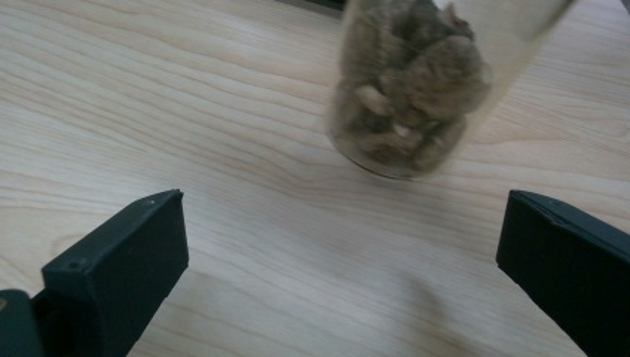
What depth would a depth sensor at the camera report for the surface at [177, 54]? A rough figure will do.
approximately 17 cm

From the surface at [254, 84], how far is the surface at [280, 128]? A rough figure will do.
approximately 3 cm

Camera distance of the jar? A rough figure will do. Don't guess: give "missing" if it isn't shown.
approximately 11 cm

